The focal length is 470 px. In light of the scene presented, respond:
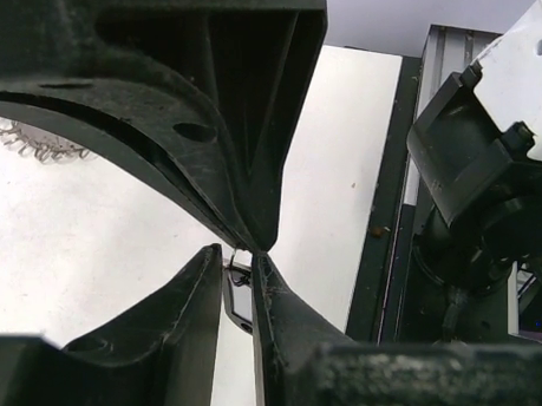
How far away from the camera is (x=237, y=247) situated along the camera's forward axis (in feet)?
0.506

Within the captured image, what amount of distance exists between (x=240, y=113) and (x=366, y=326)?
24.4cm

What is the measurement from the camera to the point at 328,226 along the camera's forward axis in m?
0.375

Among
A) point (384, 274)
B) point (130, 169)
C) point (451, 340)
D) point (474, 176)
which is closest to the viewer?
point (130, 169)

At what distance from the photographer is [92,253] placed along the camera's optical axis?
362 millimetres

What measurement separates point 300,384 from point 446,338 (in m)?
0.307

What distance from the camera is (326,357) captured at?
33 mm

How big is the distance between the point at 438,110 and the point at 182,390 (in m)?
0.223

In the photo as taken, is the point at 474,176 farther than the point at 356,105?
No

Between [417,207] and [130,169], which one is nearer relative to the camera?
[130,169]

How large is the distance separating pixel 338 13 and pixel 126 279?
1.292 ft

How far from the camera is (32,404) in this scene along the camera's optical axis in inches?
1.28

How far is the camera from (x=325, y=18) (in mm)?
129

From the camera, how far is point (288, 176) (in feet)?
1.335

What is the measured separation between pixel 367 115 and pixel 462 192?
0.230 meters

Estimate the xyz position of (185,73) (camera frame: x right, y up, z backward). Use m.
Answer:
(-0.015, 0.022, -0.080)

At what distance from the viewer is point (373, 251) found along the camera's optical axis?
0.361 meters

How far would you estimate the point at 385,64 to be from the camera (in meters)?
0.501

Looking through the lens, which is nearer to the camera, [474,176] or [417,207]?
[474,176]

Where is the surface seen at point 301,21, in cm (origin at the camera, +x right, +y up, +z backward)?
(0.8, 4.9, -12.7)

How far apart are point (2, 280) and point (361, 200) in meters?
0.293

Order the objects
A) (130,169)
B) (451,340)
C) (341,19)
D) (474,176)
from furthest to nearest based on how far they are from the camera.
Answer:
(341,19) → (451,340) → (474,176) → (130,169)

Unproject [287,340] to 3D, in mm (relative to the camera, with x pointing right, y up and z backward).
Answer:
(3, -23, -78)
